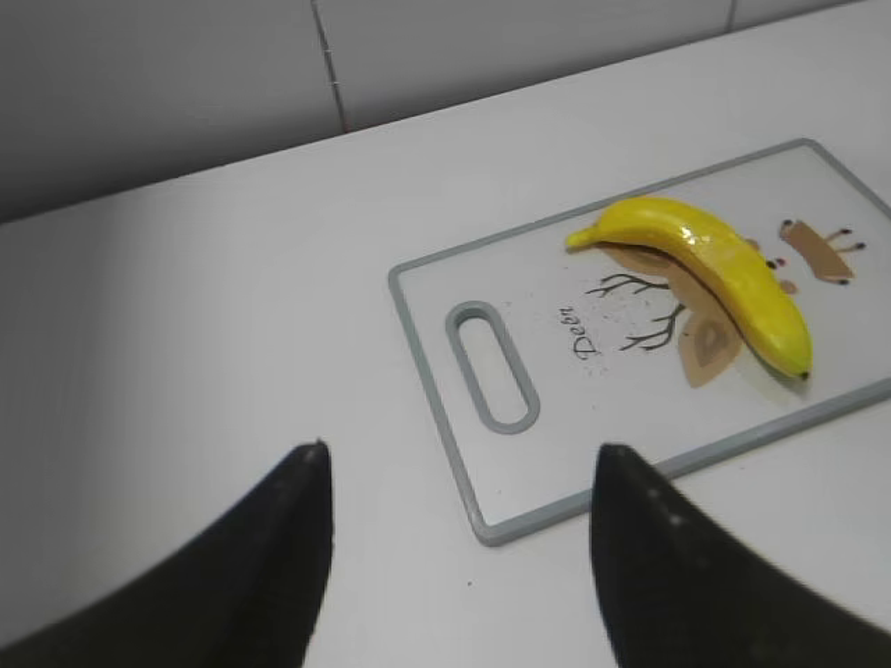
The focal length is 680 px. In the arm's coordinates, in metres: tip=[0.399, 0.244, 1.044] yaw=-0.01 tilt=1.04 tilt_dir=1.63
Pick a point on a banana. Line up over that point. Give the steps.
Banana: pixel (717, 269)
Spot straight below the gripper: below the picture
Offset right in the picture ≈ 0.146 m
Offset up in the picture ≈ 0.260 m
Picture right, in the arm's axes = (cos(yaw), sin(yaw)) = (cos(-0.01), sin(-0.01)) = (1.000, -0.010)
Picture up, in the arm's axes = (-sin(yaw), cos(yaw)) = (0.010, 1.000)
Move = offset right · picture right + offset up · picture up = 0.146 · (1.000, -0.010) + 0.260 · (0.010, 1.000) = (0.149, 0.259) m
Target = tip + move = (0.399, 0.244) + (0.149, 0.259) = (0.548, 0.503) m
Length of the move = √(0.149² + 0.259²) = 0.299 m
Lined up before moving (within 0.02 m)? 0.299 ≥ 0.02, so no
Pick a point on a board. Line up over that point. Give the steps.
Board: pixel (446, 419)
Spot straight below the gripper: below the picture
Offset right in the picture ≈ -0.037 m
Offset up in the picture ≈ 0.174 m
Picture right, in the arm's axes = (cos(yaw), sin(yaw)) = (cos(-0.01), sin(-0.01)) = (1.000, -0.010)
Picture up, in the arm's axes = (-sin(yaw), cos(yaw)) = (0.010, 1.000)
Move = offset right · picture right + offset up · picture up = -0.037 · (1.000, -0.010) + 0.174 · (0.010, 1.000) = (-0.035, 0.174) m
Target = tip + move = (0.399, 0.244) + (-0.035, 0.174) = (0.364, 0.418) m
Length of the move = √((-0.035)² + 0.174²) = 0.177 m
Lined up before moving (within 0.02 m)? 0.177 ≥ 0.02, so no
